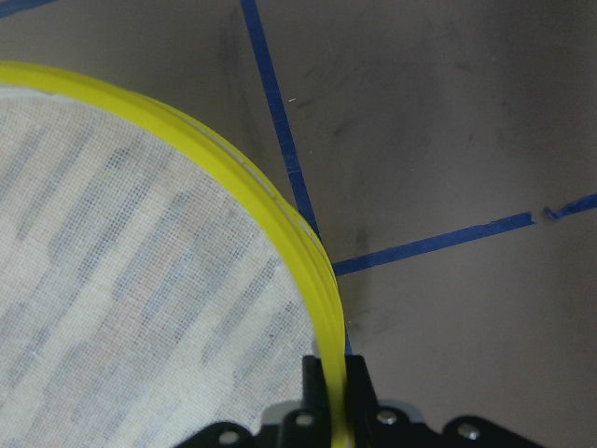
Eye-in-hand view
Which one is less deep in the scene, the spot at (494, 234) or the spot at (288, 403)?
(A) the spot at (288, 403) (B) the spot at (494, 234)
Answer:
(A) the spot at (288, 403)
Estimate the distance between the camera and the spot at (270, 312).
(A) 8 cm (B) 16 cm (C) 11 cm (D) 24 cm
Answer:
(B) 16 cm
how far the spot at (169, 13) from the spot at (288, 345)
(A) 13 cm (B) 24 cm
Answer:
(B) 24 cm
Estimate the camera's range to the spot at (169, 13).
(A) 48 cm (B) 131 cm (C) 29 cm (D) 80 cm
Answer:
(C) 29 cm
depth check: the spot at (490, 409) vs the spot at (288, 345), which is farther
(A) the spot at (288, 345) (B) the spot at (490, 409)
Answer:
(B) the spot at (490, 409)
